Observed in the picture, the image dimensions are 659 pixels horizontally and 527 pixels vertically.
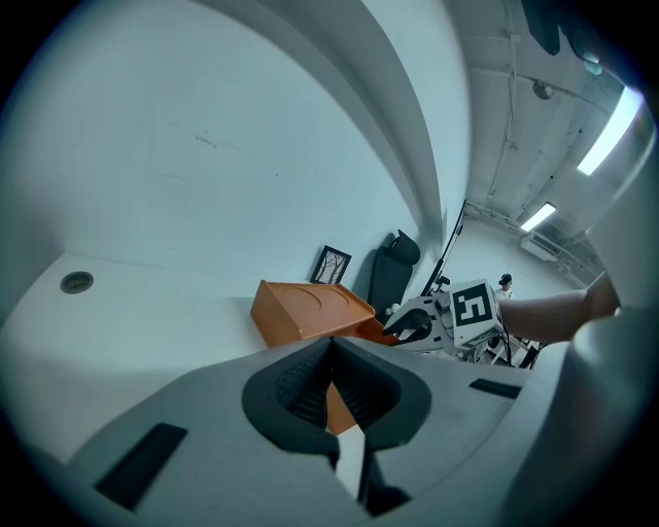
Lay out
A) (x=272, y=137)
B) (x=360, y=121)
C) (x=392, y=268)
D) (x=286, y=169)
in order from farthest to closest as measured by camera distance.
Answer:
(x=392, y=268) → (x=360, y=121) → (x=286, y=169) → (x=272, y=137)

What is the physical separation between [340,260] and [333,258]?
3.1 centimetres

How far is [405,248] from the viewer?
3.125 feet

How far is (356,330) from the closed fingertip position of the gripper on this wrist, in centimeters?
31.8

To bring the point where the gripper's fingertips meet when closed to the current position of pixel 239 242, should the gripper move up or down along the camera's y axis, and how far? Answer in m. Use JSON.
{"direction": "up", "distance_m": 0.109}

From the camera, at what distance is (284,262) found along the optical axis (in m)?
0.49

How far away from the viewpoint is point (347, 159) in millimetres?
467

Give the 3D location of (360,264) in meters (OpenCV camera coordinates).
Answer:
(0.170, -0.003, 0.854)

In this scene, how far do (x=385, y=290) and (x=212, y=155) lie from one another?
1008 millimetres

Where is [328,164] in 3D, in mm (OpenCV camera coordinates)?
(-4, -309, 429)

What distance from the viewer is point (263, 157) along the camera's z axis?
30.1 cm

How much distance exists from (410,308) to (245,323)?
32.2 cm

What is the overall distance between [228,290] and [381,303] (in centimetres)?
84.9

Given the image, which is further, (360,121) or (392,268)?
(392,268)

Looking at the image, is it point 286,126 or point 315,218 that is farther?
point 315,218

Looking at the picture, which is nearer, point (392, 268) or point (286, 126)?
point (286, 126)

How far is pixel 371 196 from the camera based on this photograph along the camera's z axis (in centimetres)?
64.9

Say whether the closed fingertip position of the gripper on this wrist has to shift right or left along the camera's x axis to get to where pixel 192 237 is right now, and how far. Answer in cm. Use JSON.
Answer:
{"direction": "left", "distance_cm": 30.6}

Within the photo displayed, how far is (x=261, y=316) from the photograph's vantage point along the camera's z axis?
0.885 feet

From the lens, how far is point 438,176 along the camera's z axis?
2.291 ft

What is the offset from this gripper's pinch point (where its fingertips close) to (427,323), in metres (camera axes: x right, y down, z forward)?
(0.173, 0.057, 0.142)

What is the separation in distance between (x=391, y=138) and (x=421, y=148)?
147mm

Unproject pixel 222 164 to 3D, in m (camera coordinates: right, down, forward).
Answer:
(-0.221, -0.207, 0.250)

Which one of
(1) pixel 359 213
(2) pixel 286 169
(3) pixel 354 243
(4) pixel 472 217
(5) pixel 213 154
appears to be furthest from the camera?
(4) pixel 472 217

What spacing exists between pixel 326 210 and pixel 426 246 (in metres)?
1.97

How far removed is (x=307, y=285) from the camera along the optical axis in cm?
37.9

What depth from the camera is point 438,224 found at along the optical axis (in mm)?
1387
